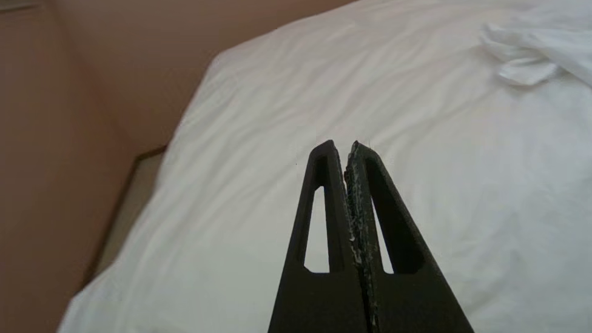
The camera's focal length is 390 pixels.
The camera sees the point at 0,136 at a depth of 5 feet.
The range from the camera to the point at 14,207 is 5 feet.
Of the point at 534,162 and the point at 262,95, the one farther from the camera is the point at 262,95.
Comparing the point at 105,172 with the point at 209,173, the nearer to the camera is the point at 209,173.
